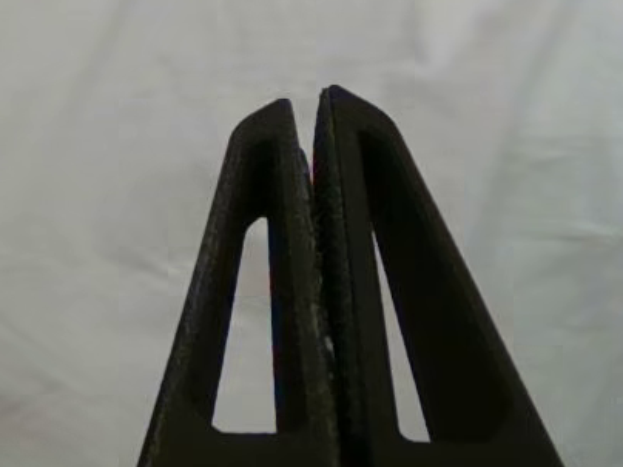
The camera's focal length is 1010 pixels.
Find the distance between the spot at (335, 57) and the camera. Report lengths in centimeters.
approximately 40.3 centimeters
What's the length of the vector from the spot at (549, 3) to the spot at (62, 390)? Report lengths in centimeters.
approximately 25.4 centimeters
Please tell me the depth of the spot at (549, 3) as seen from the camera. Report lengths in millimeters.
approximately 398 millimeters
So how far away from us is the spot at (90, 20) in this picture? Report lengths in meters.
approximately 0.431 meters
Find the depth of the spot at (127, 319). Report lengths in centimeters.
approximately 41.3 centimeters
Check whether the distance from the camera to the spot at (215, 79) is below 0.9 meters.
yep
